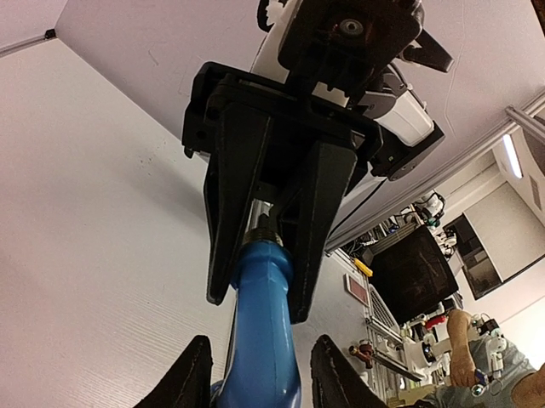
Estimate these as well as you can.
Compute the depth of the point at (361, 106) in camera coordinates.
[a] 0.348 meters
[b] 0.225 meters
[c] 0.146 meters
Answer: b
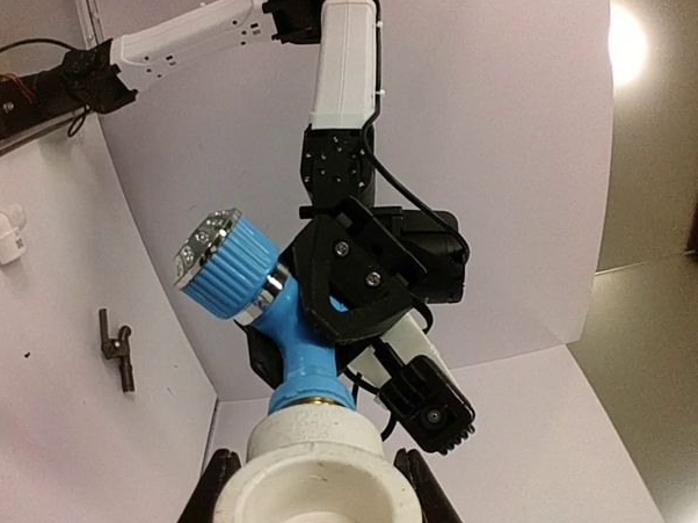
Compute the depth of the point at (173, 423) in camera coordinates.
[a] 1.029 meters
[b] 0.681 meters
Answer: b
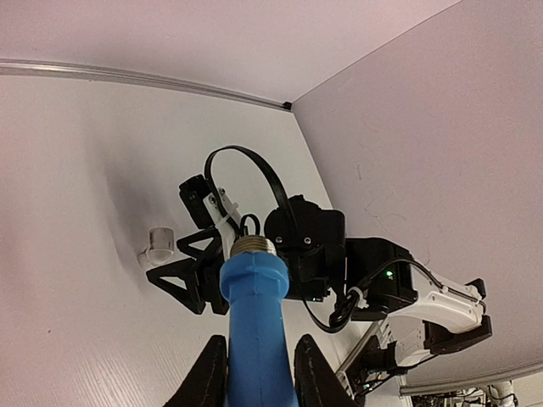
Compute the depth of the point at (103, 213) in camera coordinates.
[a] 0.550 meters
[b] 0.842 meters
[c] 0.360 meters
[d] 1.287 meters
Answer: c
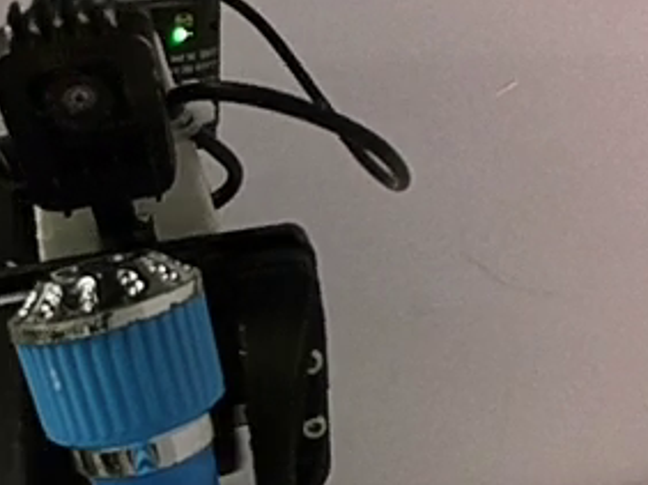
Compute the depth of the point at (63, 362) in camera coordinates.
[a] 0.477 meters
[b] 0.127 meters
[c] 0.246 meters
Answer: b
